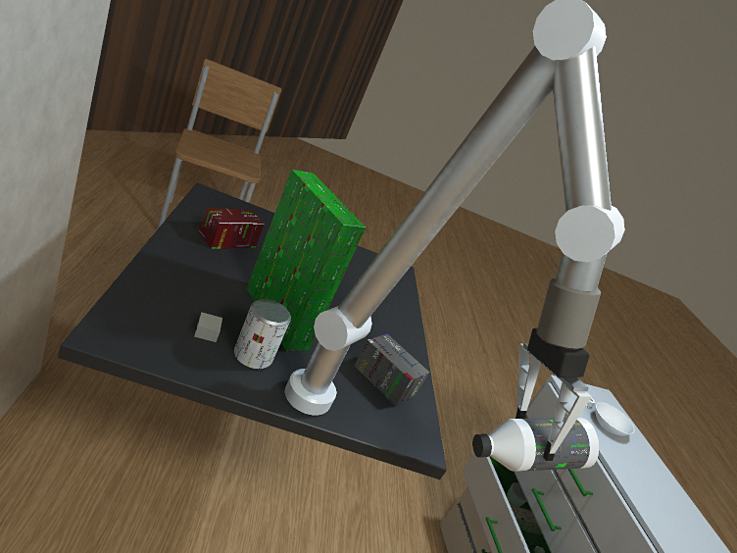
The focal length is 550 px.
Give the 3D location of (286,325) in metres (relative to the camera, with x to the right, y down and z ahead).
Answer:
(-0.143, 0.085, 0.968)

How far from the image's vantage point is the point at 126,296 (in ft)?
3.338

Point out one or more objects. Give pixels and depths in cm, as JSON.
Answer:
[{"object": "block", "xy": [208, 326], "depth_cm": 100.1}, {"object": "bottle", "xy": [531, 443], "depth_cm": 73.9}, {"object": "box", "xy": [230, 227], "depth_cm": 128.1}, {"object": "can", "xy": [262, 333], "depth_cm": 95.4}]

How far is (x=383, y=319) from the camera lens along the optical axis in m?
1.340

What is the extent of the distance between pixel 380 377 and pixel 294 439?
3.708ft

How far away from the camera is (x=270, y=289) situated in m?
1.128

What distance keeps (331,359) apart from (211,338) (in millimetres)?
245

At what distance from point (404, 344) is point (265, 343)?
0.413m

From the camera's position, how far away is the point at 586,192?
655 millimetres

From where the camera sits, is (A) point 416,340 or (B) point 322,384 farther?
(A) point 416,340

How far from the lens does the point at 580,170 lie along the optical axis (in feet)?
2.144

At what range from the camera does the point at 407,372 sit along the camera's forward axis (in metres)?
1.062

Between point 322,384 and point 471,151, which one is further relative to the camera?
point 322,384

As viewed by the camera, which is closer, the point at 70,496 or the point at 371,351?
the point at 371,351

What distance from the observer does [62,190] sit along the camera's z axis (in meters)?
1.484

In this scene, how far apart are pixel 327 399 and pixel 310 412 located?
37 mm

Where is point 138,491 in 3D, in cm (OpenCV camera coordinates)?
(-69.2, 64.8, 165.7)

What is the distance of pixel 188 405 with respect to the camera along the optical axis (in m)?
2.017
